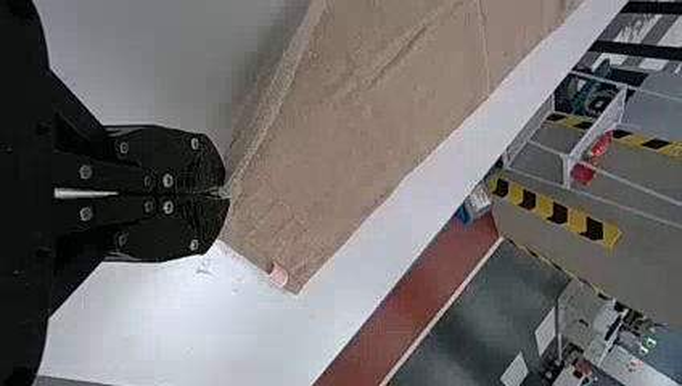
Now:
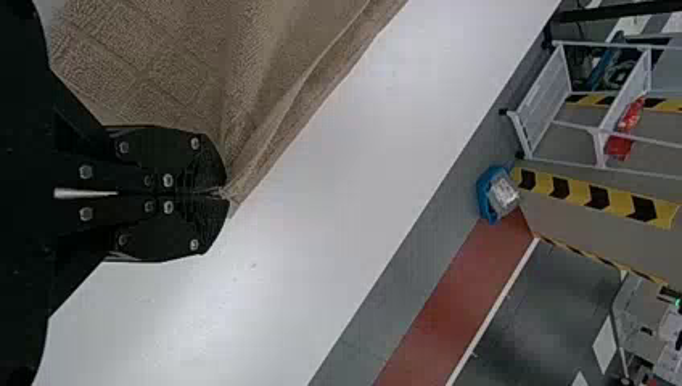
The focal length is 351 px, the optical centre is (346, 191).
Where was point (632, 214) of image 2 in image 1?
[584, 233]
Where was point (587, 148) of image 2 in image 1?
[557, 169]
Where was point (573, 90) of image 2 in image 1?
[555, 110]
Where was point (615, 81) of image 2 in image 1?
[593, 107]
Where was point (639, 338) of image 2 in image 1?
[576, 328]
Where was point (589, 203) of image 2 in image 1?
[550, 217]
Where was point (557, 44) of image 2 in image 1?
hidden
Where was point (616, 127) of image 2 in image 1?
[584, 156]
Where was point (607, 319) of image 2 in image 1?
[551, 310]
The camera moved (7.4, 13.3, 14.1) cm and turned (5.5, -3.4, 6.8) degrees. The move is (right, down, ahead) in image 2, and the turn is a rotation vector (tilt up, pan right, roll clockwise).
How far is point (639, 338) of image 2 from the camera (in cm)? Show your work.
In image 1: (576, 328)
Lens distortion: small
Corrected for the turn = (576, 328) rotated by (-5.5, 3.4, -6.8) degrees = (636, 343)
Parallax in y = 343 - 338 = 5 px, too small to triangulate
Estimated depth ≈ 599.8 cm
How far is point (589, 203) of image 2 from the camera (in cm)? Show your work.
In image 1: (550, 217)
Lens distortion: small
Corrected for the turn = (550, 217) rotated by (-5.5, 3.4, -6.8) degrees = (585, 226)
Parallax in y = 226 - 203 = 23 px
Pixels from centre = 226 - 191 = 35 px
Depth = (focal length · move down - pixels from centre · move ahead) / parallax = (351 · 13.3 - 35 · 14.1) / 23 = (4668.3 - 493.5) / 23 = 4174.8 / 23 = 181.5 cm
